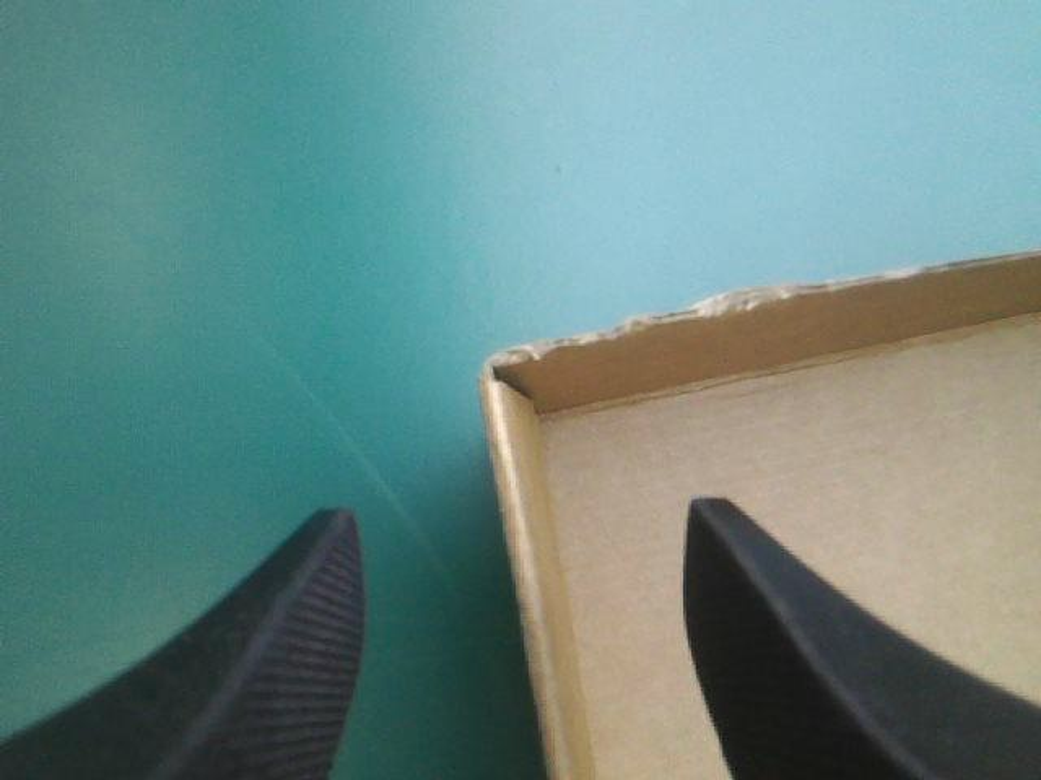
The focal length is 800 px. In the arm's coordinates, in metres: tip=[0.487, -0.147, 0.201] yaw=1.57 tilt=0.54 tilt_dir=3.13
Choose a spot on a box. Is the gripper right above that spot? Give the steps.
Box: at (862, 413)
Spot straight below the gripper: (520, 529)
Offset right in the picture: about 0.088 m
Offset up in the picture: about 0.027 m
Picture right, in the arm's axes = (cos(yaw), sin(yaw)) = (cos(1.57), sin(1.57)) = (0.001, 1.000)
Picture up, in the arm's axes = (-sin(yaw), cos(yaw)) = (-1.000, 0.001)
Move = offset right * picture right + offset up * picture up = 0.088 * (0.001, 1.000) + 0.027 * (-1.000, 0.001) = (-0.027, 0.088) m
New position = tip + move = (0.487, -0.147) + (-0.027, 0.088) = (0.460, -0.059) m
Distance to move = sqrt((-0.027)^2 + 0.088^2) = 0.092 m
Lined up (within 0.02 m)? 0.092 >= 0.02, so no
